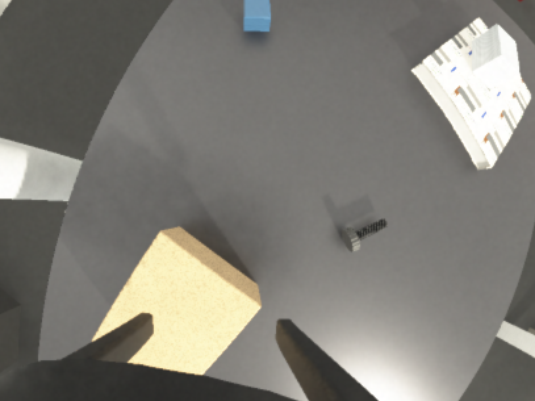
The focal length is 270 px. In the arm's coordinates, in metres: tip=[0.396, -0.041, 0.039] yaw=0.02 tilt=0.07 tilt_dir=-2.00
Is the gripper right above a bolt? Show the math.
Bolt: pixel (354, 237)
Going straight down, the gripper lands at: (216, 320)
Error right in the image ≈ 0.098 m
Error up in the image ≈ 0.052 m
Image right, in the arm's axes = (cos(yaw), sin(yaw)) = (cos(0.02), sin(0.02)) = (1.000, 0.020)
Image up, in the arm's axes = (-sin(yaw), cos(yaw)) = (-0.020, 1.000)
Move = error right · image right + error up · image up = 0.098 · (1.000, 0.020) + 0.052 · (-0.020, 1.000) = (0.097, 0.054) m
Target = tip + move = (0.396, -0.041) + (0.097, 0.054) = (0.493, 0.013) m
Length of the move = √(0.097² + 0.054²) = 0.111 m
Lined up (within 0.02 m)? 0.111 ≥ 0.02, so no
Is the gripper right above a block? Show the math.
Block: pixel (256, 12)
Going straight down, the gripper lands at: (216, 320)
Error right in the image ≈ 0.022 m
Error up in the image ≈ 0.240 m
Image right, in the arm's axes = (cos(yaw), sin(yaw)) = (cos(0.02), sin(0.02)) = (1.000, 0.020)
Image up, in the arm's axes = (-sin(yaw), cos(yaw)) = (-0.020, 1.000)
Move = error right · image right + error up · image up = 0.022 · (1.000, 0.020) + 0.240 · (-0.020, 1.000) = (0.017, 0.240) m
Target = tip + move = (0.396, -0.041) + (0.017, 0.240) = (0.413, 0.199) m
Length of the move = √(0.017² + 0.240²) = 0.241 m
Lined up (within 0.02 m)? 0.241 ≥ 0.02, so no
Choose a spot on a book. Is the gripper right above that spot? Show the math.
Book: pixel (472, 97)
Going straight down, the gripper lands at: (216, 320)
Error right in the image ≈ 0.243 m
Error up in the image ≈ 0.197 m
Image right, in the arm's axes = (cos(yaw), sin(yaw)) = (cos(0.02), sin(0.02)) = (1.000, 0.020)
Image up, in the arm's axes = (-sin(yaw), cos(yaw)) = (-0.020, 1.000)
Move = error right · image right + error up · image up = 0.243 · (1.000, 0.020) + 0.197 · (-0.020, 1.000) = (0.239, 0.202) m
Target = tip + move = (0.396, -0.041) + (0.239, 0.202) = (0.635, 0.161) m
Length of the move = √(0.239² + 0.202²) = 0.313 m
Lined up (within 0.02 m)? 0.313 ≥ 0.02, so no
